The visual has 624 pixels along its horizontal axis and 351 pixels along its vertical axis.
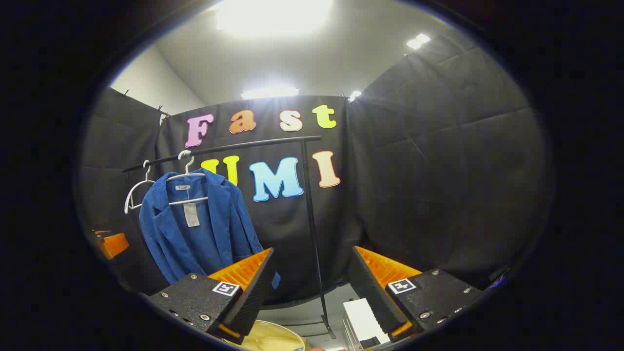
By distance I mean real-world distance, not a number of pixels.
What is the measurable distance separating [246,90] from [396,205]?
3.431 m

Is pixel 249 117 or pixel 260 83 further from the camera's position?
pixel 260 83

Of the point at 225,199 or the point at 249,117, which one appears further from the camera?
the point at 249,117

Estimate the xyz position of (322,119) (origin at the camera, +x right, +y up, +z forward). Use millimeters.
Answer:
(89, 588, 1253)

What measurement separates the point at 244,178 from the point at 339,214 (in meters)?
0.778

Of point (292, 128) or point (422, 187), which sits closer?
point (422, 187)

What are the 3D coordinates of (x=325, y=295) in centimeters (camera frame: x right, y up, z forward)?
(11.4, -118.0, 103.2)

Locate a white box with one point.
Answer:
(363,319)

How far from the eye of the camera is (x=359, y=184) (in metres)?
1.144

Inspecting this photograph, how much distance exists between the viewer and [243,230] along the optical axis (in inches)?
20.65

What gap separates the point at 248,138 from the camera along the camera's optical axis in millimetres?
1130

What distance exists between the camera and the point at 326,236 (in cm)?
111.4

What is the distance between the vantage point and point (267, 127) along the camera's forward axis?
1.146 metres

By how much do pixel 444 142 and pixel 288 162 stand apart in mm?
978

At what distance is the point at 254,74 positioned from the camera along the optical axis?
2.081 meters

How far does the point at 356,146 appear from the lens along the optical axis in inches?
45.89

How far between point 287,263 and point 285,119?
128.0cm

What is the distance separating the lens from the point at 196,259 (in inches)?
15.14

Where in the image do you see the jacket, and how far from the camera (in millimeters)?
(200, 234), 418 millimeters
